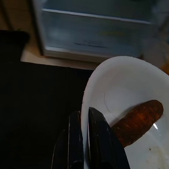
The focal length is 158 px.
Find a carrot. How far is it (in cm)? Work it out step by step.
Pixel: (137, 120)
Edges: (130, 110), (147, 131)
Size in pixels = sqrt((147 - 130)^2 + (131 - 110)^2) = 27 px
Real size: about 2.4 cm
Depth = focal length * real size / size in pixels = 158 * 2.4 / 27 = 14.0 cm
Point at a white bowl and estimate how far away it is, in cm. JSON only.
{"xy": [129, 85], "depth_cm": 15.8}
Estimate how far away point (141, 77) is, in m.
0.154
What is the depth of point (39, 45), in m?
0.744
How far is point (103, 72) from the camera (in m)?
0.122
